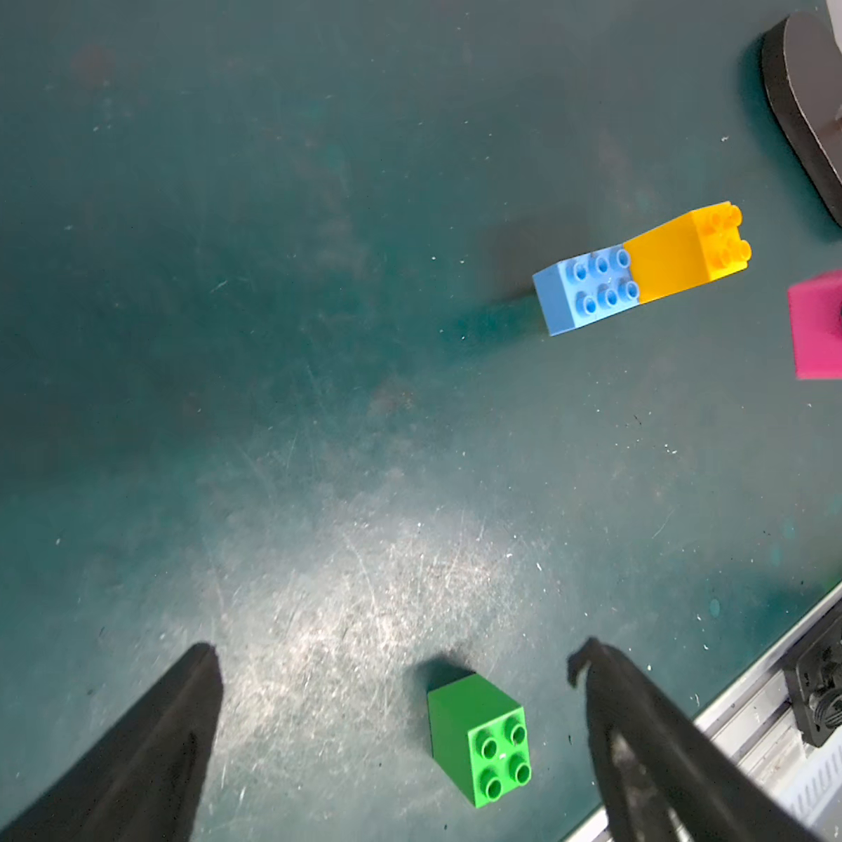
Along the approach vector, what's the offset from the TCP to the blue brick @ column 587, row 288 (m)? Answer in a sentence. Counting only the direction the gripper points, the blue brick @ column 587, row 288 is ahead of the jaw tips by 0.169 m.
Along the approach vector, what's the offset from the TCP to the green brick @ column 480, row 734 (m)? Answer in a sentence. Counting only the direction the gripper points, the green brick @ column 480, row 734 is ahead of the jaw tips by 0.062 m.
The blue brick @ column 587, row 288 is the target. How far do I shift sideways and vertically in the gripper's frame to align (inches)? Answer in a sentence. In gripper coordinates, pointing the fingers straight at the blue brick @ column 587, row 288 calls for a shift of 3.6 in right and 1.3 in up.
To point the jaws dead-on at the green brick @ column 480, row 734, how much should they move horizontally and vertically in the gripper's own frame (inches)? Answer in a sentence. To line the gripper up with the green brick @ column 480, row 734 in its own frame, it should move 1.3 in right and 4.9 in down.
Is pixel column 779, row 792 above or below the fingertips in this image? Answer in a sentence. In the image, pixel column 779, row 792 is below the fingertips.
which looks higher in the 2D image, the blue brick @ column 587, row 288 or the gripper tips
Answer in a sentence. In the 2D image, the blue brick @ column 587, row 288 appears higher than the gripper tips.
